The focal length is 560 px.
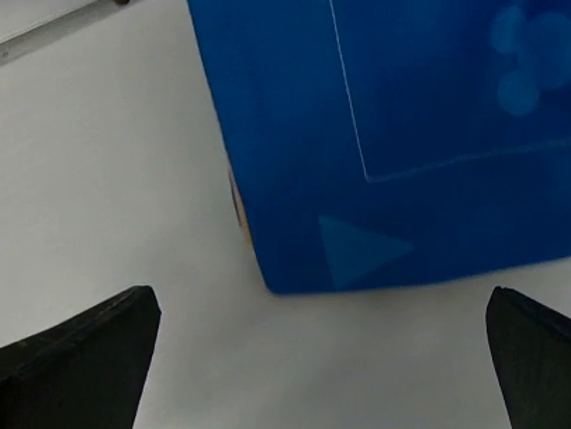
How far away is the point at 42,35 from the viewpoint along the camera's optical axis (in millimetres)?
231

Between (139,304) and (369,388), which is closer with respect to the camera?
(139,304)

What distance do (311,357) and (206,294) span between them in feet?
0.158

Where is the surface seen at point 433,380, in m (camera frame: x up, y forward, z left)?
(-0.067, 0.220, -0.060)

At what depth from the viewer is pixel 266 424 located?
0.213 meters

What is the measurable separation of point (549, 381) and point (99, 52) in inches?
7.97

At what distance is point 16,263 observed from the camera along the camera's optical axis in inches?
8.48

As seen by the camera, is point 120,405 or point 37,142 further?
point 37,142

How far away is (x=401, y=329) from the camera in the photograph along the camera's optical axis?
22.1 cm

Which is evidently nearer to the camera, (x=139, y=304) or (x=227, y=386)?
(x=139, y=304)

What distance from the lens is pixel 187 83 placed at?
9.02 inches

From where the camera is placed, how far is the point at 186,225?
0.221 m

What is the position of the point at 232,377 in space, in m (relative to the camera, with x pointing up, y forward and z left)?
(-0.063, 0.215, 0.020)

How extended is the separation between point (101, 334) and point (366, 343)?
128 millimetres

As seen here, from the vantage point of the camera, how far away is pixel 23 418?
0.087 metres

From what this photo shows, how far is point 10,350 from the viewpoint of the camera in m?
0.101

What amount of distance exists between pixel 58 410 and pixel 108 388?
0.070ft

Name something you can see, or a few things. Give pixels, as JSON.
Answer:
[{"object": "folded blue placemat", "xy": [464, 69]}]
